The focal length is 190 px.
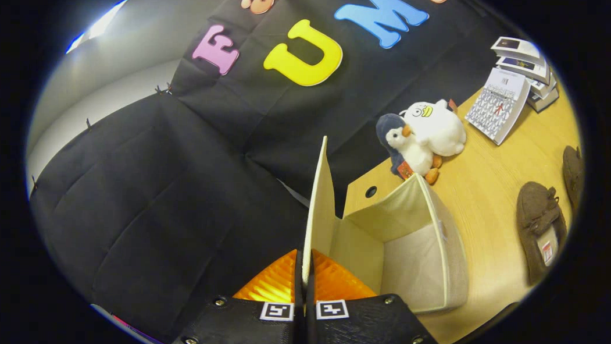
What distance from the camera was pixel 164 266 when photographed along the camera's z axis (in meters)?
0.455

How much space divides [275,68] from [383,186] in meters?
0.730

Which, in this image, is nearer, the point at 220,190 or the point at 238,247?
the point at 238,247

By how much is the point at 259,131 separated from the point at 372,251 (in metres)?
0.816

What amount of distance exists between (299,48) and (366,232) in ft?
2.694

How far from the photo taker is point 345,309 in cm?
6.0

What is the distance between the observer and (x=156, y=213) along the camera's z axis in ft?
1.820

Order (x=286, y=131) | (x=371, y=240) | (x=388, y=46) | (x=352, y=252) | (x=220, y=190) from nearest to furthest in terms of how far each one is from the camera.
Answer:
(x=352, y=252), (x=371, y=240), (x=388, y=46), (x=220, y=190), (x=286, y=131)

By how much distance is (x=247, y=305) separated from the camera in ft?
0.199

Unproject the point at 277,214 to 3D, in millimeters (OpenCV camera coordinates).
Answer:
(-135, 230, 876)

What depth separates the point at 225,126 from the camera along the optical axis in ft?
3.188

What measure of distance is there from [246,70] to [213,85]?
230mm

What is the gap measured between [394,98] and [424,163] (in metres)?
0.401

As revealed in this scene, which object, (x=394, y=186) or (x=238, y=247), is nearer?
(x=394, y=186)

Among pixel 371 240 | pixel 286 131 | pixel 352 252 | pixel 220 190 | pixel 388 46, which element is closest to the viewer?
pixel 352 252

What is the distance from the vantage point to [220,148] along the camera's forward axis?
91.5 cm

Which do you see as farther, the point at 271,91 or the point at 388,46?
the point at 271,91

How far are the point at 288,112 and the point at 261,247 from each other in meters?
0.698

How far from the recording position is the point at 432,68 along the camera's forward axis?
1.716 feet

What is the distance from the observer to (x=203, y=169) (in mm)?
791

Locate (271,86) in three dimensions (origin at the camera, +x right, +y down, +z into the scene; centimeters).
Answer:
(-15.7, -45.3, 79.0)

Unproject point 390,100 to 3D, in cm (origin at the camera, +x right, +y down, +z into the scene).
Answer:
(35.1, -33.6, 68.0)

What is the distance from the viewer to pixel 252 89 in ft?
2.687
